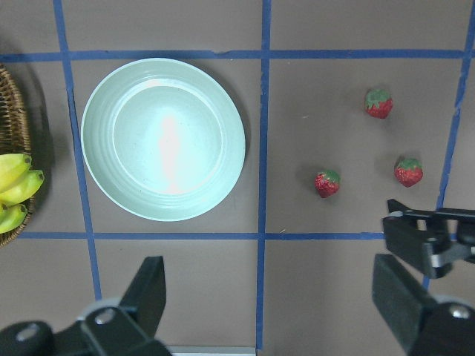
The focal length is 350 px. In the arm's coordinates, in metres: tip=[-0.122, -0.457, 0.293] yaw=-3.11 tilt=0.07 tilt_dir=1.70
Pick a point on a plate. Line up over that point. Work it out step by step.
Plate: at (164, 141)
Spot straight below the gripper: (255, 143)
Gap right in the picture ≈ -0.115 m
Gap up in the picture ≈ 0.006 m
Picture right, in the arm's axes = (cos(yaw), sin(yaw)) = (cos(-3.11), sin(-3.11)) = (-1.000, -0.032)
Picture up, in the arm's axes = (-sin(yaw), cos(yaw)) = (0.032, -1.000)
Move = gap right * picture right + gap up * picture up = -0.115 * (-1.000, -0.032) + 0.006 * (0.032, -1.000) = (0.115, -0.002) m
New position = tip + move = (-0.122, -0.457) + (0.115, -0.002) = (-0.007, -0.459) m
Distance to move = sqrt(0.115^2 + (-0.002)^2) = 0.115 m
Already lined up (within 0.02 m)? 0.115 >= 0.02, so no
